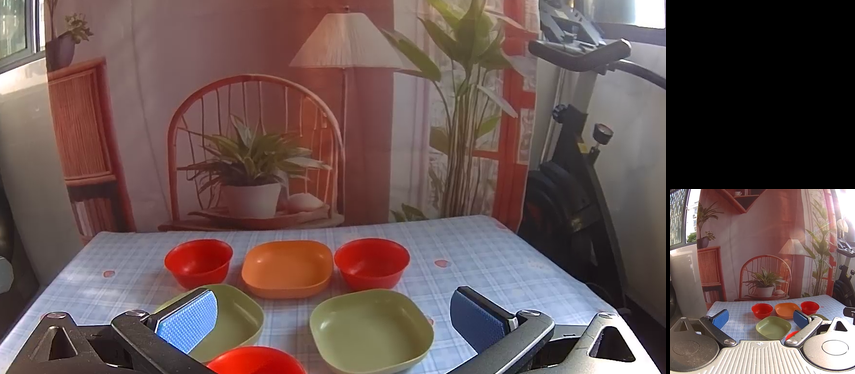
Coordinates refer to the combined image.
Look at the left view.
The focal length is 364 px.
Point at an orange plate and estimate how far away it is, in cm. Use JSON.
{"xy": [286, 267], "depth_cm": 61.5}
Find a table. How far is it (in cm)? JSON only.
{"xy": [518, 278], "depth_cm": 55.3}
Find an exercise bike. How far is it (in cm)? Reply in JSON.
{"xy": [577, 177], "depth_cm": 79.7}
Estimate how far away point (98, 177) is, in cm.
77.5
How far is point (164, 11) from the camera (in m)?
0.647
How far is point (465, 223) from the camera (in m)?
0.753
